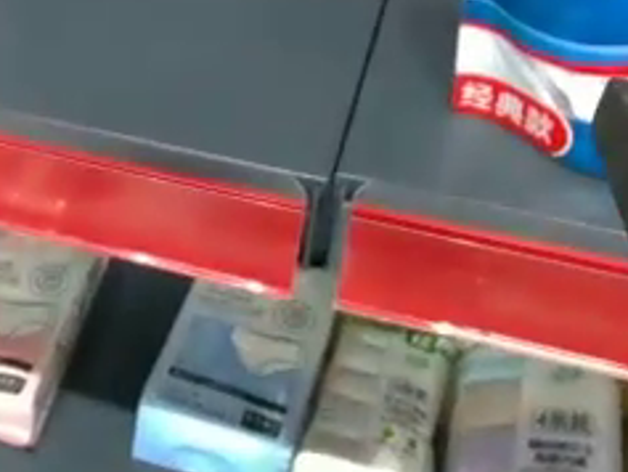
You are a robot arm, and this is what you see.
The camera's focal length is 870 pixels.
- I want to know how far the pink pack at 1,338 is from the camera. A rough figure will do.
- 27 in
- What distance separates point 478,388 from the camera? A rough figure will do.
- 28 in
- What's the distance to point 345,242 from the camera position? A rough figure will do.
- 12 in
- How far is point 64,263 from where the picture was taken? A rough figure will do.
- 29 in
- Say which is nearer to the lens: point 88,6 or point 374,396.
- point 88,6
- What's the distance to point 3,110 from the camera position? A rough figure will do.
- 13 in
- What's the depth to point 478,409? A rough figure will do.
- 27 in
